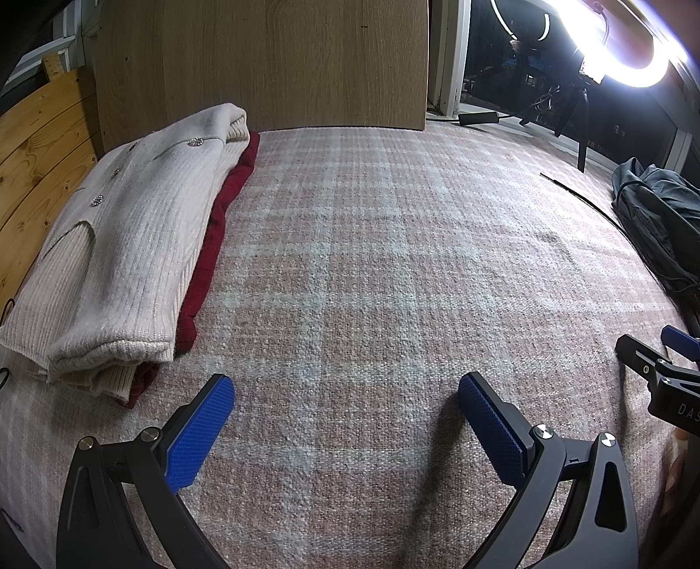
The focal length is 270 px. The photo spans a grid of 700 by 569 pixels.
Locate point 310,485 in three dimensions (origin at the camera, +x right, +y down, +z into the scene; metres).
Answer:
(-0.014, 0.076, 0.086)

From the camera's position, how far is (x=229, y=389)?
10.2 cm

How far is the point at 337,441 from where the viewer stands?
0.097 meters

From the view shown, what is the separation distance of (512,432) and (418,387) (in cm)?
5.1

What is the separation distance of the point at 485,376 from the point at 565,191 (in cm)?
28.1

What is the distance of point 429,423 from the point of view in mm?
100

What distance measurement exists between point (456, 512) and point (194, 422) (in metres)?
0.105

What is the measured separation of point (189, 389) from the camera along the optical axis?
0.108 metres

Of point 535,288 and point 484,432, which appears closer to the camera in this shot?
point 484,432

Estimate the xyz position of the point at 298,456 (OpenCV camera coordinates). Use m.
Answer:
(-0.020, 0.066, 0.093)

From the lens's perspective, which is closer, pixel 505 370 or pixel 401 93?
pixel 505 370

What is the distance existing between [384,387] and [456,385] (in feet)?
0.108

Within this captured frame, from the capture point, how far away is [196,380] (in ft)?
0.365

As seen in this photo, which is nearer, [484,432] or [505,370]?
[484,432]

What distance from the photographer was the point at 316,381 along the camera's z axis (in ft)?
0.371

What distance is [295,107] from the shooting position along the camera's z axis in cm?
28.7

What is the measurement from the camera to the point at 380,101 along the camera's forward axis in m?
0.276
